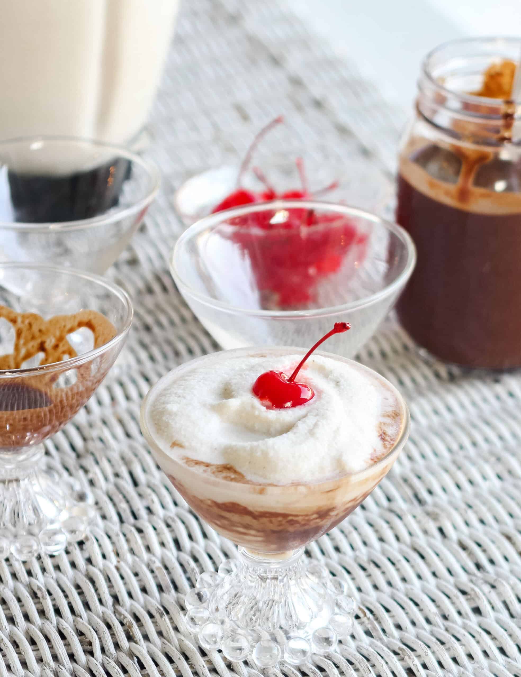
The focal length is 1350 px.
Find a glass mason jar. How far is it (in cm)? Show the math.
Location: (464, 208)
Endpoints: (461, 40), (467, 365)
Size in the image = √((467 − 461)² + (365 − 40)²) = 325 px
True size ≈ 13.8 cm
Depth = focal length × true size / size in the image = 1350 × 13.8 / 325 = 57.3 cm
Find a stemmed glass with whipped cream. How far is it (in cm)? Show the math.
Location: (274, 485)
Endpoints: (265, 666), (279, 349)
Size in the image = √((279 − 265)² + (666 − 349)²) = 317 px
True size ≈ 10.2 cm
Depth = focal length × true size / size in the image = 1350 × 10.2 / 317 = 43.4 cm
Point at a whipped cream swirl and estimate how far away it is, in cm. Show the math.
Location: (280, 434)
Endpoints: (149, 414), (400, 424)
Size in the image = √((400 − 149)² + (424 − 414)²) = 251 px
True size ≈ 8.0 cm
Depth = focal length × true size / size in the image = 1350 × 8.0 / 251 = 43.0 cm
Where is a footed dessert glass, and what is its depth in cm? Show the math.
Location: (270, 543)
Endpoints: (259, 351), (273, 665)
Size in the image = √((273 − 259)² + (665 − 351)²) = 314 px
True size ≈ 10.6 cm
Depth = focal length × true size / size in the image = 1350 × 10.6 / 314 = 45.6 cm
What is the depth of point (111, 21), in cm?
60.6
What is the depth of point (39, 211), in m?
0.610
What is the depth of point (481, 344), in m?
0.588
